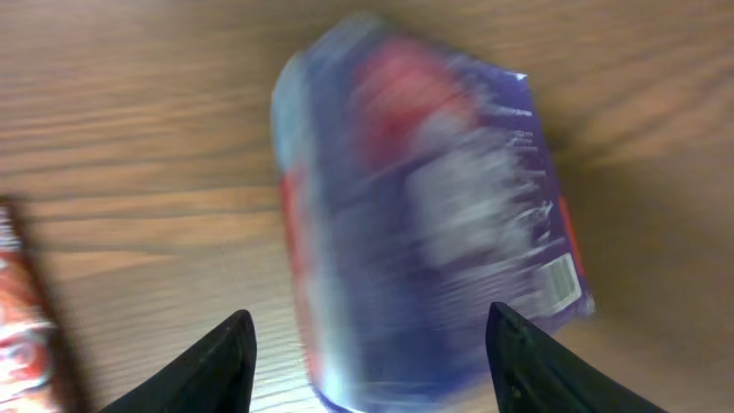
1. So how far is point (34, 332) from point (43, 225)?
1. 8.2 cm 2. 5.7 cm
2
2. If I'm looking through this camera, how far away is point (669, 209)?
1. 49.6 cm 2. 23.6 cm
2
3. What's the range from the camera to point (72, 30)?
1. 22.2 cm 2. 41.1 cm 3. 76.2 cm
1
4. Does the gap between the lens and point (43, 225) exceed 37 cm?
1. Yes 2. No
2
